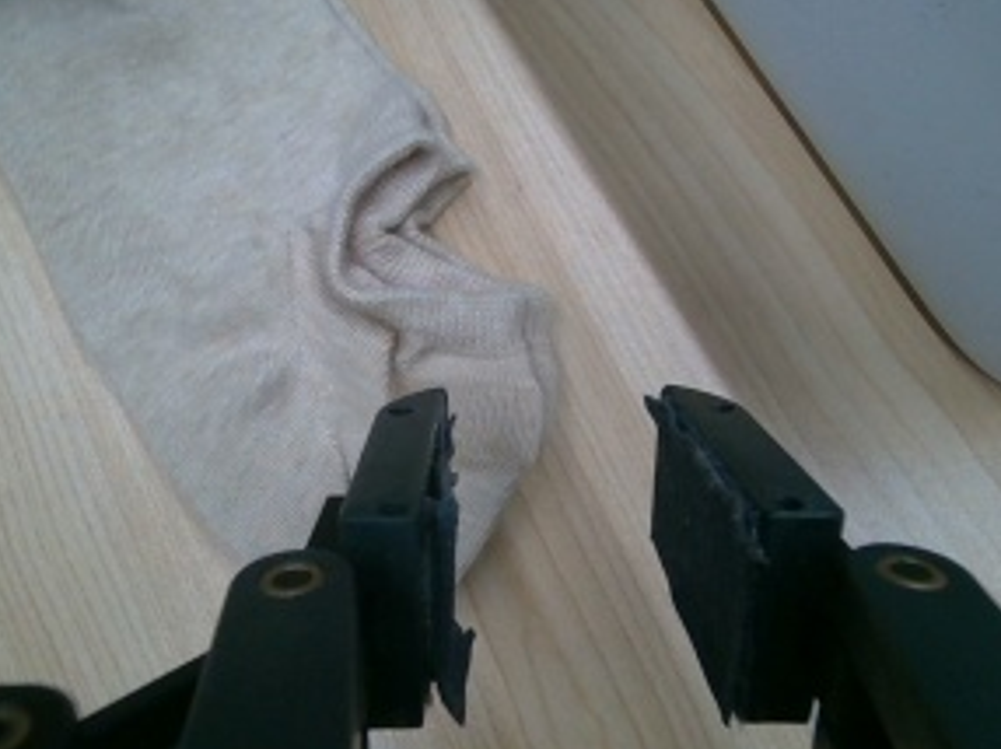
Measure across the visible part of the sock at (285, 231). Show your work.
Physical size ≈ 9.2 cm
Edge pixels: (82, 344), (453, 140)
Size in pixels = sqrt((453 - 82)^2 + (344 - 140)^2) = 423 px
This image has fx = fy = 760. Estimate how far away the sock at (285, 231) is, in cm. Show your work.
Depth = focal length * physical size / size in pixels = 760 * 9.2 / 423 = 16.5 cm
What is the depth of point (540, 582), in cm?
15.1
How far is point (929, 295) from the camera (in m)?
0.154
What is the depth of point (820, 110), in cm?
15.4
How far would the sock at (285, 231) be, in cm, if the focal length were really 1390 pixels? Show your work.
Depth = focal length * physical size / size in pixels = 1390 * 9.2 / 423 = 30.2 cm
